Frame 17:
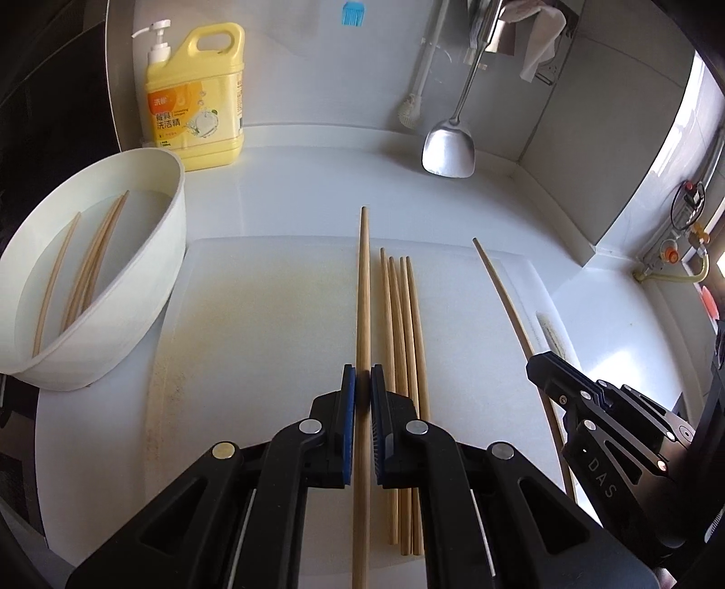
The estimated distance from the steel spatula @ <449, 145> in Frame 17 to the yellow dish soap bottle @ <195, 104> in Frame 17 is 37.2 cm.
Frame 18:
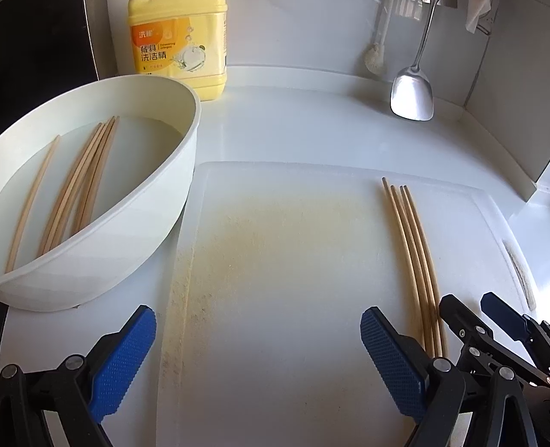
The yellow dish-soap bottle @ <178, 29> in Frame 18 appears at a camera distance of 26.3 cm.
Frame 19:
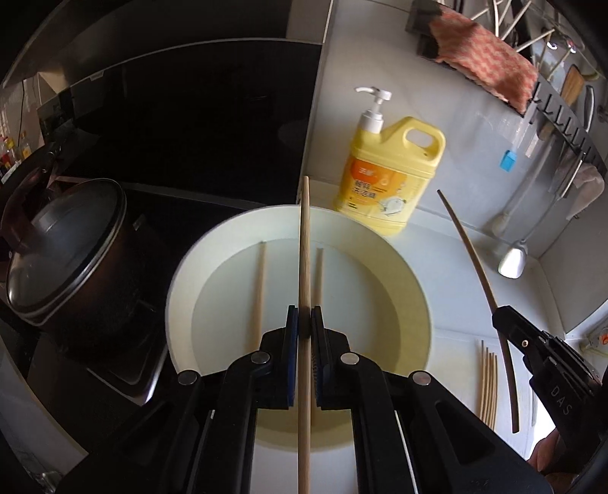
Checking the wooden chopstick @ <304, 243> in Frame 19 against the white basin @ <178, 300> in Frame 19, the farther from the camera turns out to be the white basin.
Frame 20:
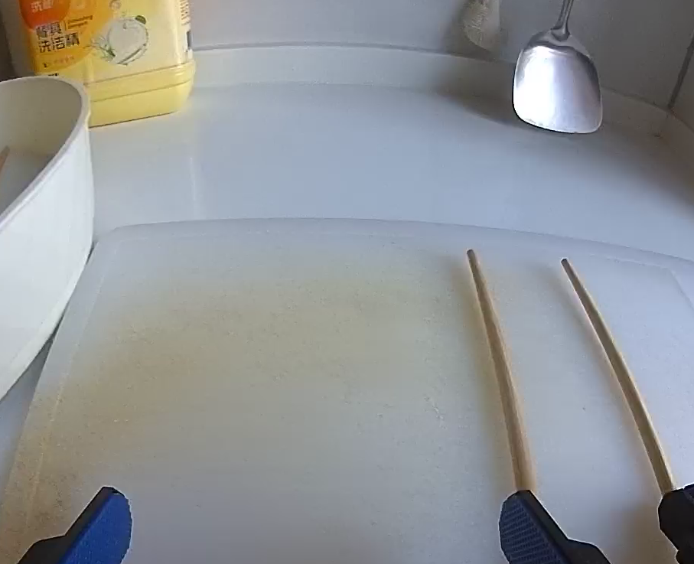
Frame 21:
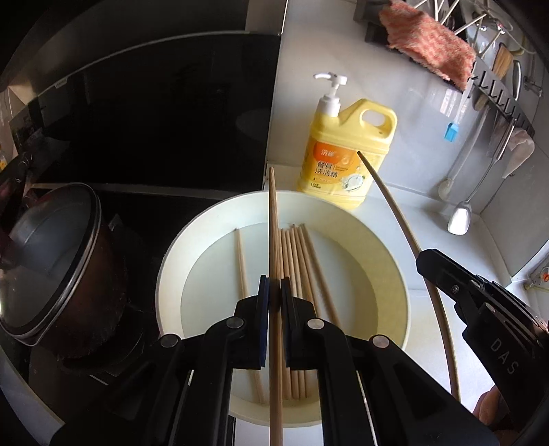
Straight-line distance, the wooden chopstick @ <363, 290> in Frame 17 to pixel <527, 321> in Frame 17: 19.0 cm.
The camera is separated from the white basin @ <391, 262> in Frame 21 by 24.7 cm.
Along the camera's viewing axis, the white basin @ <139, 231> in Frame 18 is 14.4 cm out.
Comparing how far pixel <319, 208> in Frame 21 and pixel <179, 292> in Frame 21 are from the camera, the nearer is pixel <179, 292> in Frame 21.
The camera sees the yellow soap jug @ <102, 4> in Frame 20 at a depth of 27.5 cm.
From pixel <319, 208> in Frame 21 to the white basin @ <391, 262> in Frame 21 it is 13.1 cm.
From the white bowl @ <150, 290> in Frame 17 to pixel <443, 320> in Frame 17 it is 23.5 cm.
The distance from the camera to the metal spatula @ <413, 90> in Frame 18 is 36.8 cm.
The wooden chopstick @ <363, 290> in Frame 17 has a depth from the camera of 16.4 cm.
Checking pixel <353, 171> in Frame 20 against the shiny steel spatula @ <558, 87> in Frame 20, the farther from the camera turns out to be the shiny steel spatula @ <558, 87> in Frame 20.
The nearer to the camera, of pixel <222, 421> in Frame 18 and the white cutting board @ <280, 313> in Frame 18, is pixel <222, 421> in Frame 18.
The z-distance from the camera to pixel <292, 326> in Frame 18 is 15.6 cm.
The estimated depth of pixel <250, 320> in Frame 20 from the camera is 18.7 cm.
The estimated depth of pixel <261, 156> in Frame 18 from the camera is 27.6 cm.
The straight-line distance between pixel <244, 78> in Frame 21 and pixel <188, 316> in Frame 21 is 31.7 cm.
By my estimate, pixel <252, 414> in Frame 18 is 11.9 cm from the camera.
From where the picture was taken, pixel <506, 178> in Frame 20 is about 31.5 cm away.
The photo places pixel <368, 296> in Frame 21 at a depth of 26.8 cm.
